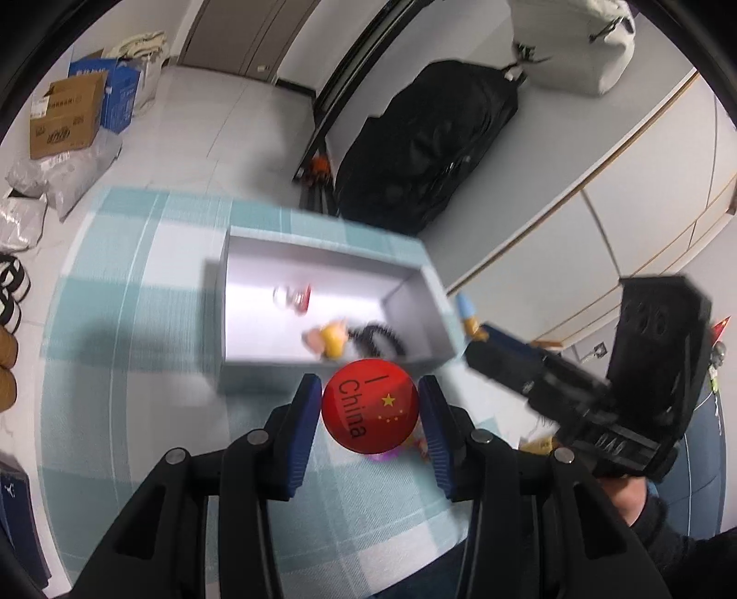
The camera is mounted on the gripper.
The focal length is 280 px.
In the actual world, pixel <332, 163> is how far from pixel <476, 171>?
837 millimetres
What distance separates pixel <154, 381> from pixel <190, 155>?
1099 millimetres
Tell which is farther away: pixel <332, 163> or pixel <336, 110>.
Pixel <332, 163>
